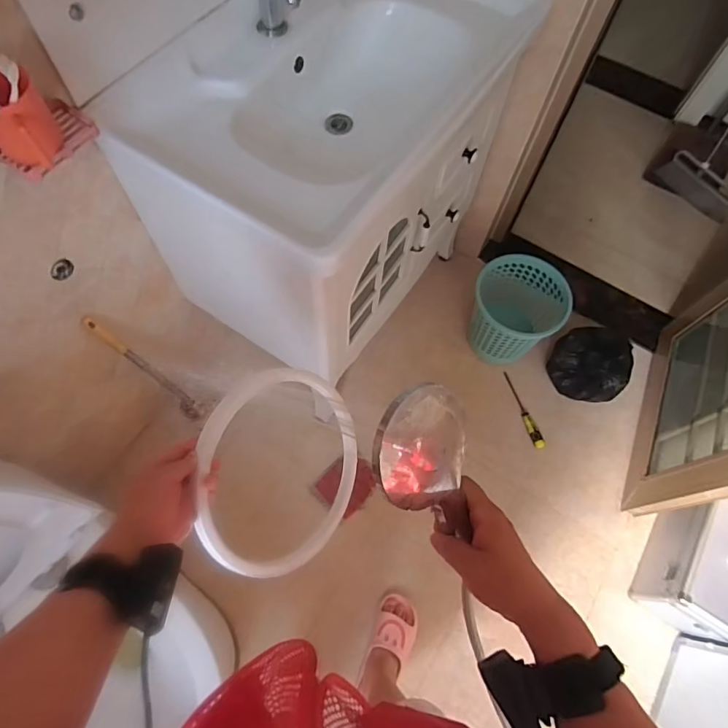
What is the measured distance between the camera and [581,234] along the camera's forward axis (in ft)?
6.439

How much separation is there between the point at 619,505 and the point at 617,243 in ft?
3.307

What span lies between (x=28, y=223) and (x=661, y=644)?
1.722 meters

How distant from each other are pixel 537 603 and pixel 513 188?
4.646 ft

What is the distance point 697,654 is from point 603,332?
85.7cm

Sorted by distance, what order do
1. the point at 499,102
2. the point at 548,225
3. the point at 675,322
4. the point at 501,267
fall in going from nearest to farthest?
1. the point at 499,102
2. the point at 501,267
3. the point at 675,322
4. the point at 548,225

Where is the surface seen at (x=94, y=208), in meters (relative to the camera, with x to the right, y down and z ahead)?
(-0.491, -0.284, 0.873)

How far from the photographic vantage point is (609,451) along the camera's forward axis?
147.0cm

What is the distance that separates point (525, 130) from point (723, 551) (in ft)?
3.829

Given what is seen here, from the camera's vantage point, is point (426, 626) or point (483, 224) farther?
point (483, 224)

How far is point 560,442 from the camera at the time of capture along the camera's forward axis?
1.477 metres

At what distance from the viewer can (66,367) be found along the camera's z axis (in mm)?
1007

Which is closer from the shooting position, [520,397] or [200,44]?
[200,44]

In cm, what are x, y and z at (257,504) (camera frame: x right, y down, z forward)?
(-29.5, 38.8, 132.4)

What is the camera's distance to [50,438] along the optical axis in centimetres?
108.7

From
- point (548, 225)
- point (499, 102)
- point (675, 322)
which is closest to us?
point (499, 102)

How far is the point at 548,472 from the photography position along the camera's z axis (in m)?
1.445

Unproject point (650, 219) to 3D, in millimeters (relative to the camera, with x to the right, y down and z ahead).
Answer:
(1086, -549, 1817)

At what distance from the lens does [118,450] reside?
4.349 feet

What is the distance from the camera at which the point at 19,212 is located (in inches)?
29.70

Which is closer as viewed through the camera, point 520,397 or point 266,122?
point 266,122

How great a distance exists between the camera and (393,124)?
1.049 metres

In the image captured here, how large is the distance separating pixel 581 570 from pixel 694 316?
0.872 meters
